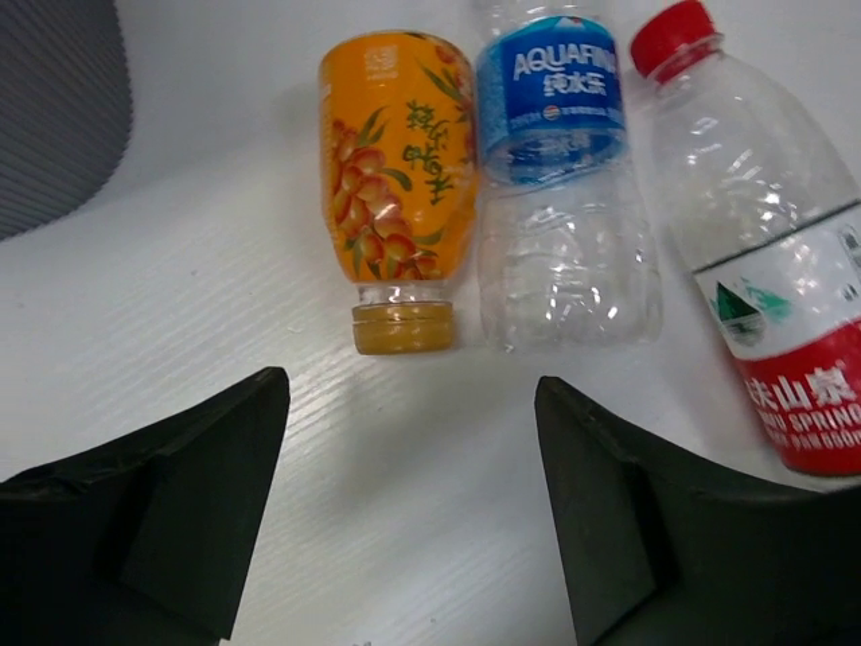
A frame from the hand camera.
the orange bottle at (x=396, y=88) long side ... 11.7 cm
range to the orange bottle at (x=396, y=88) ... 18.8 cm
range the orange bottle at (x=396, y=88) to the blue-labelled bottle at (x=567, y=252) ... 8.7 cm
the orange bottle at (x=396, y=88) aperture needed ... 5.7 cm
